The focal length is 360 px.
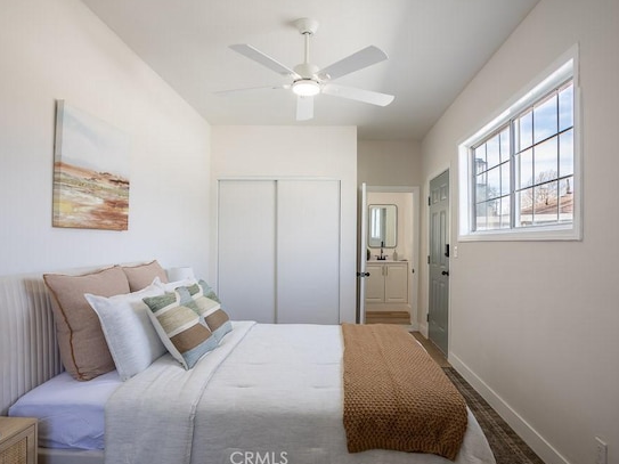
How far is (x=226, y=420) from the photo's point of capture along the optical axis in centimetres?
148

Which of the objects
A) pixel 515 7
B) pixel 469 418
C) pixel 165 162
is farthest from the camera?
pixel 165 162

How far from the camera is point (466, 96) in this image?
123 inches

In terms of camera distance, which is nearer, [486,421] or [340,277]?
[486,421]

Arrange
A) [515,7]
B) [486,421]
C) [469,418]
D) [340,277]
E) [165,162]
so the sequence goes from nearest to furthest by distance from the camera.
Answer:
1. [469,418]
2. [515,7]
3. [486,421]
4. [165,162]
5. [340,277]

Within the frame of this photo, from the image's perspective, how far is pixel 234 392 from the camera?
5.20 ft

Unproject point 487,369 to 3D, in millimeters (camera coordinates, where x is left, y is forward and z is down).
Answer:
(-1350, 2708, 1045)

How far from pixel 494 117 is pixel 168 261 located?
114 inches

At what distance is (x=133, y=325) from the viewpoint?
1779 millimetres

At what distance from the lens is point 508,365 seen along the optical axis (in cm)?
237

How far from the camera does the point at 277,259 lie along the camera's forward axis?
14.1ft

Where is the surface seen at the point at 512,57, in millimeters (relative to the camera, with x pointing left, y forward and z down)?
(-1326, 2309, -1138)

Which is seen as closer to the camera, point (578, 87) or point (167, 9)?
point (578, 87)

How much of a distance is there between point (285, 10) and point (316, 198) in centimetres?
234

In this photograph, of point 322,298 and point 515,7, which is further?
point 322,298

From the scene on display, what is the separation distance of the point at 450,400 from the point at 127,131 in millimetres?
2560

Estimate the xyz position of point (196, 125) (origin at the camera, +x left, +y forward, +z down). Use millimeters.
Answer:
(1216, 3905, -1147)

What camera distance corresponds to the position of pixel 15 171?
66.5 inches

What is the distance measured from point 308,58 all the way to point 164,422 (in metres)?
2.26

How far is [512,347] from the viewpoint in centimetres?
233

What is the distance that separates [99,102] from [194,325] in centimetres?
151

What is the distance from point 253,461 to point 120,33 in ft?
8.69

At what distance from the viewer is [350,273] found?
4.22m
